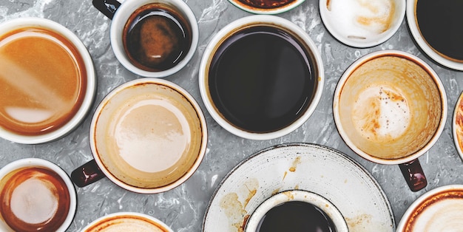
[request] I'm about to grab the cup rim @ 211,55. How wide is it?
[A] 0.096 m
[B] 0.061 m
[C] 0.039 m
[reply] [A] 0.096 m
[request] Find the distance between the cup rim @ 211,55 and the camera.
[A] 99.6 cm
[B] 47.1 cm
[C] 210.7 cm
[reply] [B] 47.1 cm
